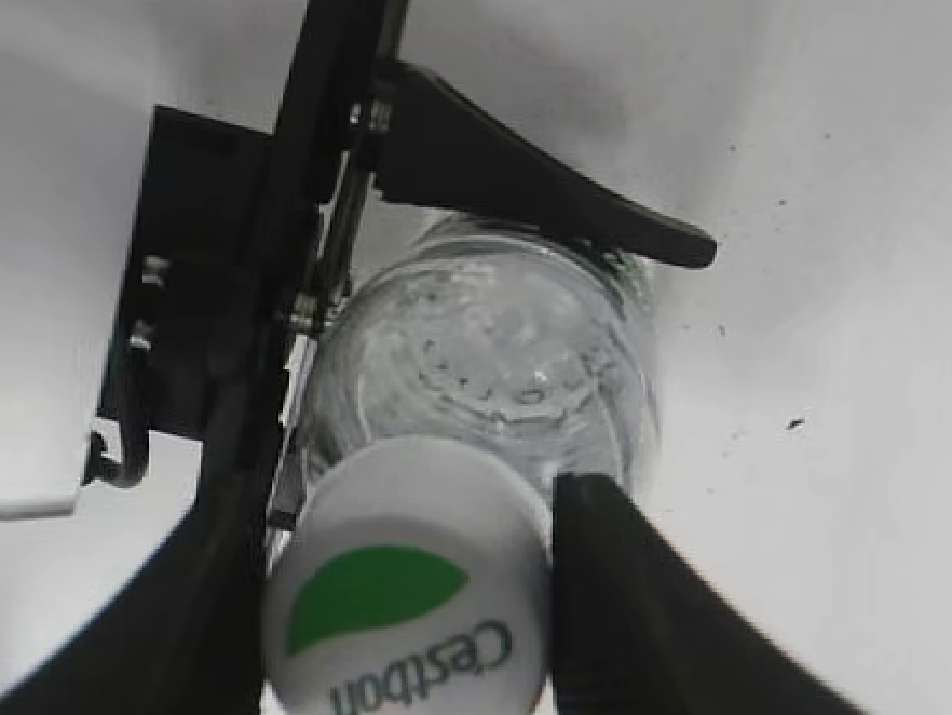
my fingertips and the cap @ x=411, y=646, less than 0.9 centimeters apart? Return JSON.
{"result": false}
